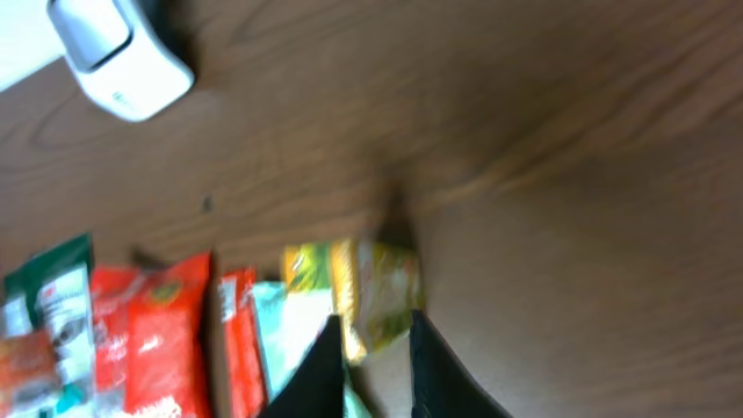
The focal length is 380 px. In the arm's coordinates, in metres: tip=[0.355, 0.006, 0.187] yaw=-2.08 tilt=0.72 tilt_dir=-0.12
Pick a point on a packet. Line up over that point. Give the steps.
Packet: pixel (236, 282)
Where the gripper would land: (454, 313)
Offset right in the picture ~ -0.186 m
Offset up in the picture ~ 0.021 m
Picture right, in the arm's axes = (cos(yaw), sin(yaw)) = (cos(-2.08), sin(-2.08)) = (-0.487, -0.873)
Picture up, in the arm's axes = (-sin(yaw), cos(yaw)) = (0.873, -0.487)
Move = offset right * picture right + offset up * picture up = -0.186 * (-0.487, -0.873) + 0.021 * (0.873, -0.487) = (0.109, 0.152) m
Goal = tip + move = (0.355, 0.006) + (0.109, 0.152) = (0.464, 0.158) m
Length of the move = sqrt(0.109**2 + 0.152**2) = 0.187 m
Lined up before the move (within 0.02 m)? 0.187 >= 0.02, so no
